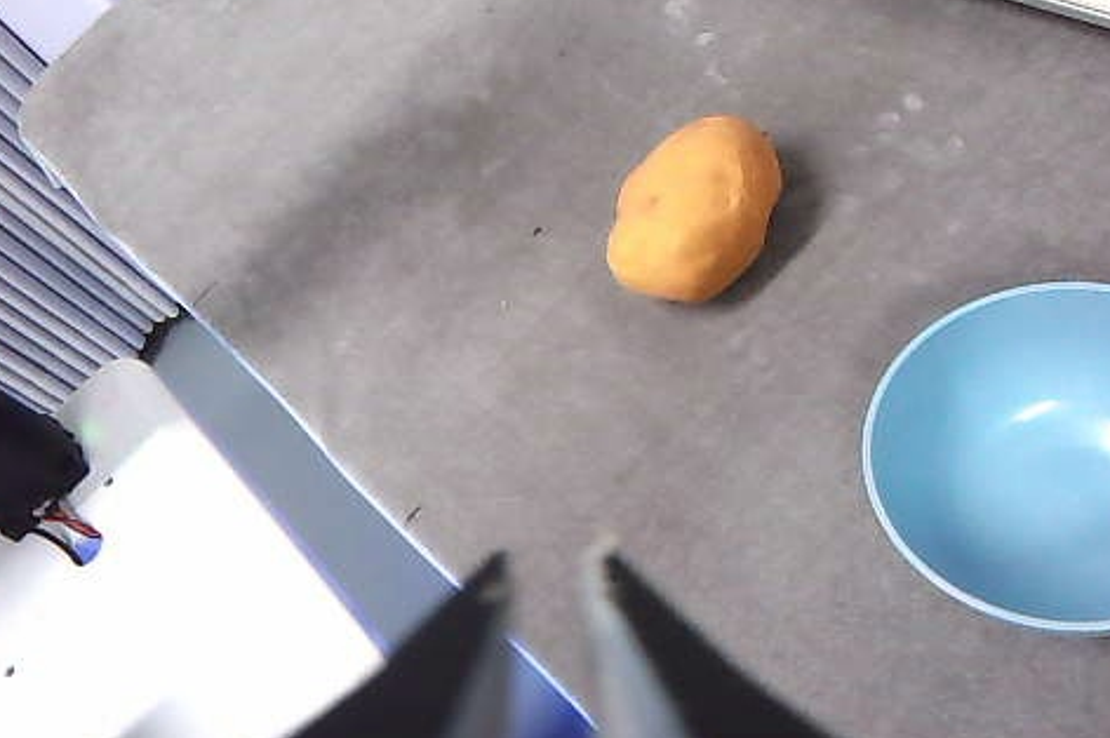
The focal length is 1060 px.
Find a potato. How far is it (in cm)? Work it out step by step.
Pixel: (699, 198)
Endpoints: (665, 298), (726, 115)
Size in the image = sqrt((726 - 665)^2 + (298 - 115)^2) = 193 px
Actual size ≈ 8.5 cm
Depth = focal length * actual size / size in the image = 1060 * 8.5 / 193 = 46.7 cm
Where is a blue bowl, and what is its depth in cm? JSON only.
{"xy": [1075, 452], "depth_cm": 38.6}
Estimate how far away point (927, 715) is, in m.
0.369
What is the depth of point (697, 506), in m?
0.438
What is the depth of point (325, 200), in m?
0.621
